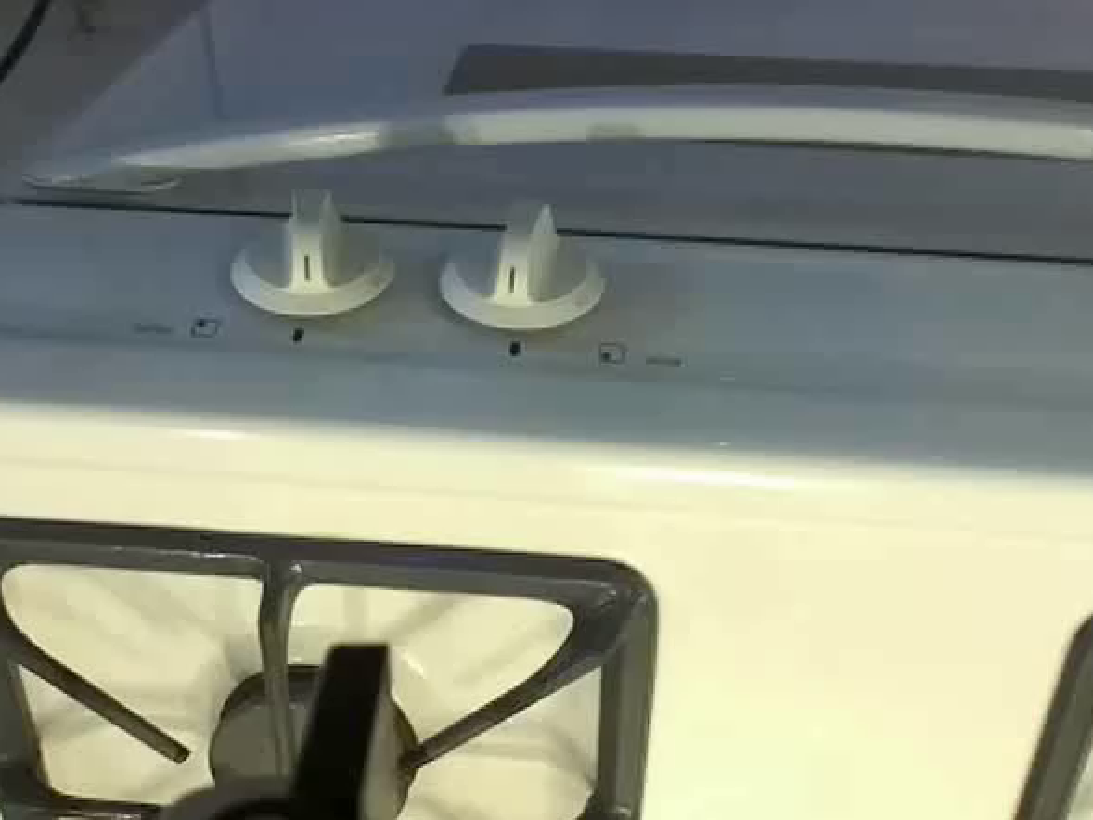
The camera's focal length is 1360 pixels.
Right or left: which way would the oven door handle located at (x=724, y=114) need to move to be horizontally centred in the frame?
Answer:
left
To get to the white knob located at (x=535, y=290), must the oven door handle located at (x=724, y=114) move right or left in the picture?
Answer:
left
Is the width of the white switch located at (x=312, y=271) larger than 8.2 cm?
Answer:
nope
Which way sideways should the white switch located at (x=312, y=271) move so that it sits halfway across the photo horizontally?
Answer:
right
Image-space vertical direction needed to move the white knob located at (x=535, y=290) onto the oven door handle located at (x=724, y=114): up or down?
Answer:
up
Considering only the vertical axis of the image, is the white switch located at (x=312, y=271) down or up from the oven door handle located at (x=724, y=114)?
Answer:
down
